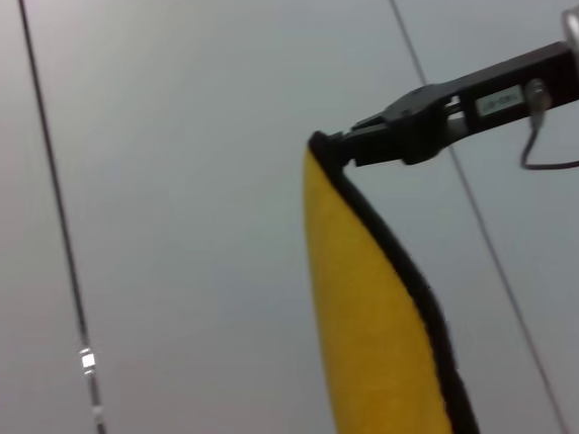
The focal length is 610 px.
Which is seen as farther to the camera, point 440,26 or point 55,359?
point 440,26

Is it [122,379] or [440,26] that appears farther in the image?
[440,26]

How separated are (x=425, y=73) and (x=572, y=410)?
1.130 feet

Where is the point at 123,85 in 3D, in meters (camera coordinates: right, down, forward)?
(-0.151, -0.121, 0.562)

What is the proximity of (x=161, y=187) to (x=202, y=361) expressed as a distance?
15.4cm

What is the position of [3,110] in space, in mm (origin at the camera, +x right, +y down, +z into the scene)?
(-251, -93, 540)

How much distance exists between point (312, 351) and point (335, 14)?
1.115ft

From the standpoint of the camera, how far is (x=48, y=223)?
515 millimetres

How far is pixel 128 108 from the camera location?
55.6 cm

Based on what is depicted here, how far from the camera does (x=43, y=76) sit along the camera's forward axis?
1.817 ft

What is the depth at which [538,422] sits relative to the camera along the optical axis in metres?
0.549

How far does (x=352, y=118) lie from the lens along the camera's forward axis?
23.39 inches

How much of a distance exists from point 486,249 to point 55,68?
429mm

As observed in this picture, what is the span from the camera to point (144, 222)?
527 millimetres

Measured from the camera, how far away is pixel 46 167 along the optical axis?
53.0cm

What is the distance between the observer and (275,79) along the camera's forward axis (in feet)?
1.944

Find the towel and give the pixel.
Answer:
(374,319)
